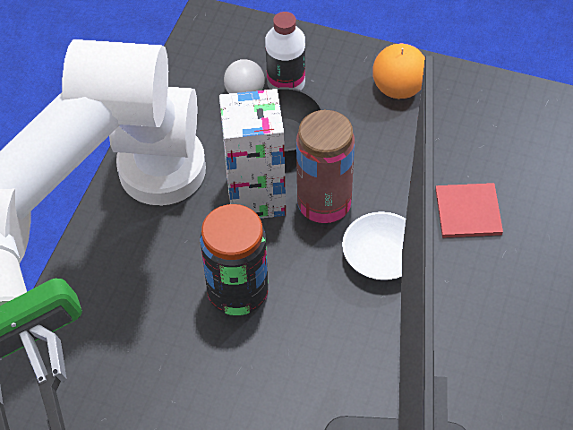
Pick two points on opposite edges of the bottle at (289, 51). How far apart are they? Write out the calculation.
Actual size: about 5.2 cm
Edge pixels: (266, 51), (304, 51)
Apparent size = 304 - 266 = 38 px
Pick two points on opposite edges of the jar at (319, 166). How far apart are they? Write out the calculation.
Actual size: about 7.0 cm
Edge pixels: (296, 166), (353, 166)
Apparent size = 353 - 296 = 57 px
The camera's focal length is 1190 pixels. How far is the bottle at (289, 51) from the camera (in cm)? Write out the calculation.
Distance = focal length * actual size / apparent size = 1190 * 5.2 / 38 = 162.8 cm
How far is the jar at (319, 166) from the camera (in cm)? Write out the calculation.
Distance = focal length * actual size / apparent size = 1190 * 7.0 / 57 = 146.1 cm
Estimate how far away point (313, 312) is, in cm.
147.1
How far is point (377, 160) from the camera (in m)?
1.603
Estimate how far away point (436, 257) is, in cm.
151.4
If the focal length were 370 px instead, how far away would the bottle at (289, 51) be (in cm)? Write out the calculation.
Distance = focal length * actual size / apparent size = 370 * 5.2 / 38 = 50.6 cm
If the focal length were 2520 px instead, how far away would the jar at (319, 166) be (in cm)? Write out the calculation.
Distance = focal length * actual size / apparent size = 2520 * 7.0 / 57 = 309.5 cm
